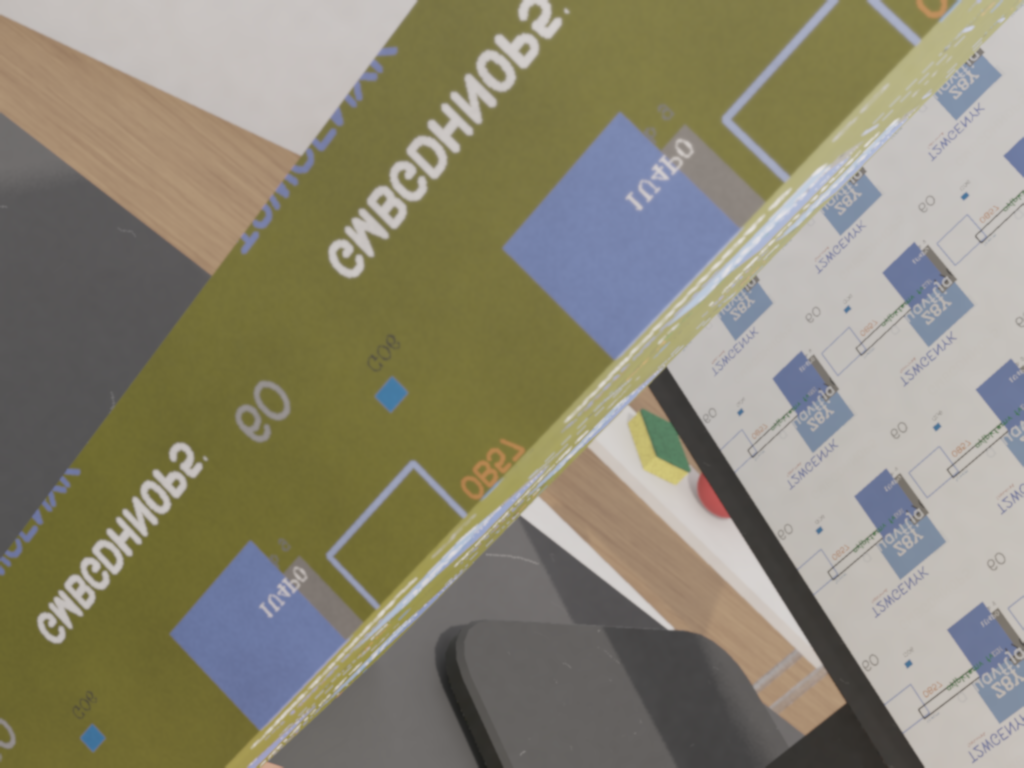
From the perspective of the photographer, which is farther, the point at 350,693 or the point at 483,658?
the point at 483,658

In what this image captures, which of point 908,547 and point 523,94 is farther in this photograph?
point 908,547

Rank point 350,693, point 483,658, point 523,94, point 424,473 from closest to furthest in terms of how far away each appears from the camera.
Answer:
point 523,94 → point 424,473 → point 350,693 → point 483,658

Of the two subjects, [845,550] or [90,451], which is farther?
[845,550]

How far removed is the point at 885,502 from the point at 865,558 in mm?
20

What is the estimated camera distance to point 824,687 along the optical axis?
275.6 cm

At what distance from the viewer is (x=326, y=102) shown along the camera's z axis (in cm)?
283.9

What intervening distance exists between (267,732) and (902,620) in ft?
0.85

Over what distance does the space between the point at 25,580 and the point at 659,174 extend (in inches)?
5.34

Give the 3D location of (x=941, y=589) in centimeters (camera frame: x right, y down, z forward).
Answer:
(13.6, 6.5, 45.0)

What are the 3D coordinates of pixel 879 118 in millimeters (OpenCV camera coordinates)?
(63, -45, 243)

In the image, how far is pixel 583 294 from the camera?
0.645 feet

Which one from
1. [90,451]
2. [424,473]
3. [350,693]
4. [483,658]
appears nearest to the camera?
[424,473]

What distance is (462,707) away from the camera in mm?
472

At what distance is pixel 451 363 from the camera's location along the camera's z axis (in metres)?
0.21

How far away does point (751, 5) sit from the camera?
7.04 inches

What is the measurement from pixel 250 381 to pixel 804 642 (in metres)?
1.71

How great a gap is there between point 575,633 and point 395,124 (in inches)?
14.15

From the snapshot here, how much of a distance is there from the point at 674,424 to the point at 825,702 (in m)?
2.33

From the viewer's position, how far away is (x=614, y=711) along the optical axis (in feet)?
1.69

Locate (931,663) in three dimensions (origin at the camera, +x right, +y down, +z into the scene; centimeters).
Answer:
(13.2, 8.8, 44.8)

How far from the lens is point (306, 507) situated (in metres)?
0.22

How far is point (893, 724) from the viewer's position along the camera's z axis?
454 mm
